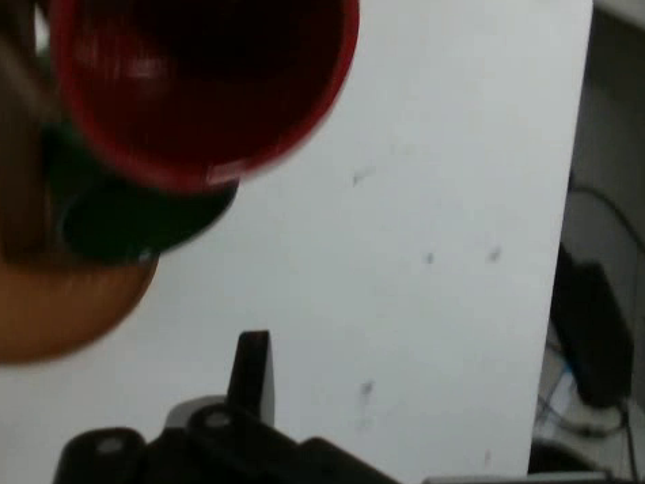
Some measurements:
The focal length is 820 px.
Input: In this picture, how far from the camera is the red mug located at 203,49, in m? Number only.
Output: 0.318
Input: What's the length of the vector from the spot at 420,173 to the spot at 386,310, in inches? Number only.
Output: 4.1
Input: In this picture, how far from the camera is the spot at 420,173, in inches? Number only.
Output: 21.9
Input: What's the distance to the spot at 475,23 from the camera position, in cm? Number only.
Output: 63.1
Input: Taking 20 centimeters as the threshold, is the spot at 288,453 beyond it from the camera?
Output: No
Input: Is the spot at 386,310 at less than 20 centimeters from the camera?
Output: No
